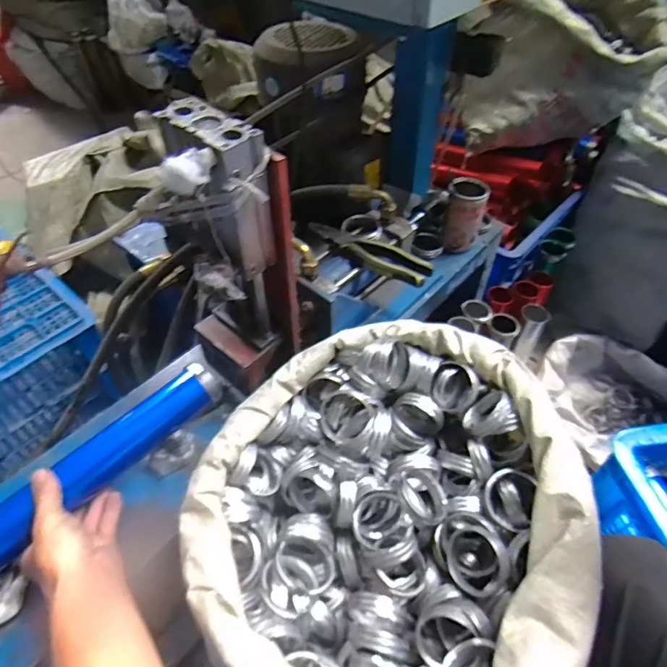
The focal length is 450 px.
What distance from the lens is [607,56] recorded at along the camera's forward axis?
32.02 inches

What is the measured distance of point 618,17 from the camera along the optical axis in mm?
979

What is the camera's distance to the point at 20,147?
1.62 metres

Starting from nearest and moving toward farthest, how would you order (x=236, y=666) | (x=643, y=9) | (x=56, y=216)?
(x=236, y=666)
(x=643, y=9)
(x=56, y=216)

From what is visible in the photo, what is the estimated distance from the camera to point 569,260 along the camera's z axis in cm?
115.2

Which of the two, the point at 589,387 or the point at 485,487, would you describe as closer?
the point at 485,487

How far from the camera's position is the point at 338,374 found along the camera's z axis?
0.54 meters

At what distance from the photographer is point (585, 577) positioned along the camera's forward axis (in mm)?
367

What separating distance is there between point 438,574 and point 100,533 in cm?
34.1

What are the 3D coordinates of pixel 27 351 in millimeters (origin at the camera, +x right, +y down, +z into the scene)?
(-545, 33, 805)

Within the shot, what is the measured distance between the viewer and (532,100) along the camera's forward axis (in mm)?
891

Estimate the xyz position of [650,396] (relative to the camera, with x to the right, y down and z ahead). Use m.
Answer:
(0.739, 0.146, 1.052)

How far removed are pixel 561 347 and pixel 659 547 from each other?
68.7 centimetres

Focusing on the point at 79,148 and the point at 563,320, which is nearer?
the point at 563,320

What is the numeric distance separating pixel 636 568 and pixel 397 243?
0.48m

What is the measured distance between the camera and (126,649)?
33.4cm

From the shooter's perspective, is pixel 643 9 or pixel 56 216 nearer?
pixel 643 9

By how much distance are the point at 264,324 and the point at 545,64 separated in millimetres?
784

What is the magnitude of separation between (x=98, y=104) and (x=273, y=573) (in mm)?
2377

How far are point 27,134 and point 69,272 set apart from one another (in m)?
0.81

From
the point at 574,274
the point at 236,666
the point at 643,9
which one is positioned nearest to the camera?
the point at 236,666

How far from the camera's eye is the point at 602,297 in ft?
3.67

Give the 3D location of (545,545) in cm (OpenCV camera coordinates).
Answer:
(18.3, 18.3, 39.0)
